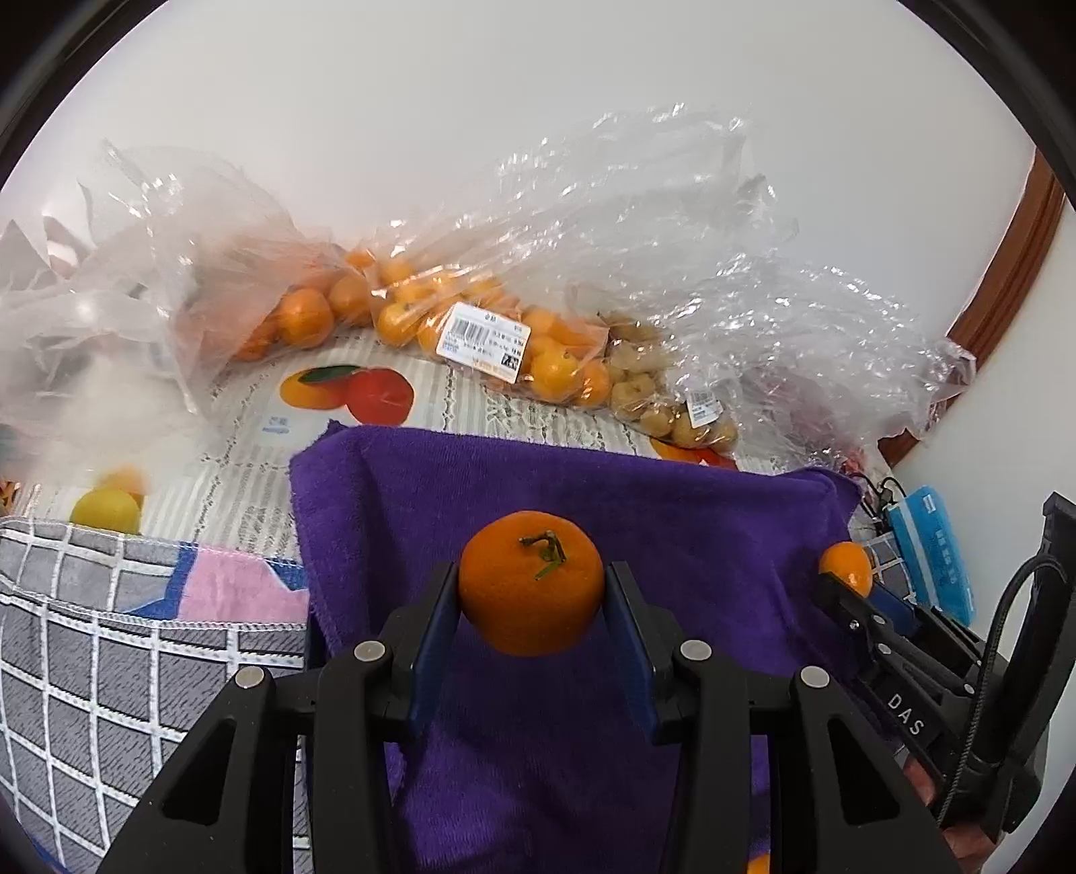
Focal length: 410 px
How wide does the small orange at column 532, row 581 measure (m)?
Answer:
Around 0.04 m, I'd say.
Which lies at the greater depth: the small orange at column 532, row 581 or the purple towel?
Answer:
The purple towel, it's more distant.
